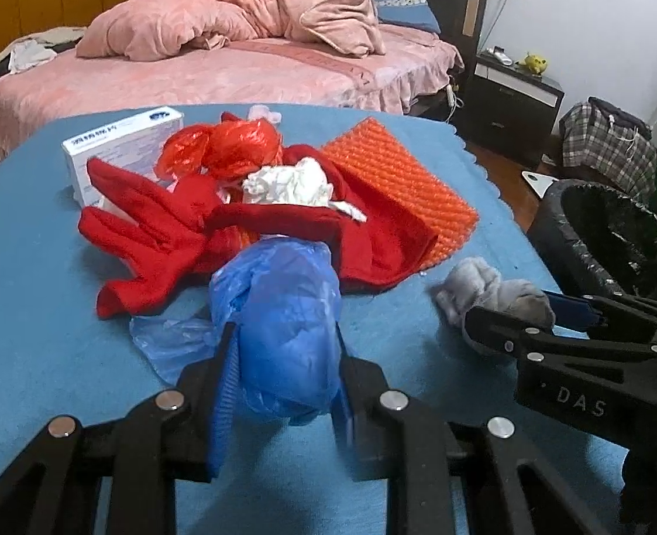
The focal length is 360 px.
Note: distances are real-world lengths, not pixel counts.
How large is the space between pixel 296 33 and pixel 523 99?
3.894 ft

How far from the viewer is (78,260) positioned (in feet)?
0.680

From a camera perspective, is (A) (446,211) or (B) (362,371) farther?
(A) (446,211)

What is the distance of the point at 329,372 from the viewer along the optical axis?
3.95 inches

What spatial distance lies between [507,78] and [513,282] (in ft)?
5.831

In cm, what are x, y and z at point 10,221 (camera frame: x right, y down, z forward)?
(-27.6, -3.7, 22.2)

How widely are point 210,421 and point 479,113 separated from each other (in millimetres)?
1960

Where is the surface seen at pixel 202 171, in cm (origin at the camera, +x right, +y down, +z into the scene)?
(-8.5, -6.5, 22.8)

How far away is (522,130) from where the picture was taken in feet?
5.151

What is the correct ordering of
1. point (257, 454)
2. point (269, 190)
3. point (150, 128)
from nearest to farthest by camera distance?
1. point (257, 454)
2. point (269, 190)
3. point (150, 128)

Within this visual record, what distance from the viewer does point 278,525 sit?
12.2cm

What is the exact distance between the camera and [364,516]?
0.130 m

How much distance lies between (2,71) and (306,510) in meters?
1.648

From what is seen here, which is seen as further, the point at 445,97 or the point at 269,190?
the point at 445,97

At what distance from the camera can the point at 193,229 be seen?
0.192 meters

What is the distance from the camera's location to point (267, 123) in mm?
236

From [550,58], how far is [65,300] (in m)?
2.320

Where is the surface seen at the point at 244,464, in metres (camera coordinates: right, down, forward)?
(-0.034, 0.089, 0.140)

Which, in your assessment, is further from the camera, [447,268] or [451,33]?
[451,33]

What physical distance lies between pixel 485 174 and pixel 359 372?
1.255 ft

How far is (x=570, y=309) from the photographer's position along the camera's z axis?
176mm

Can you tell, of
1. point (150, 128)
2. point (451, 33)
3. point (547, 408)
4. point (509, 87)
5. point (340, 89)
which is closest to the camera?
point (547, 408)

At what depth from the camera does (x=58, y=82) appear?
645 mm
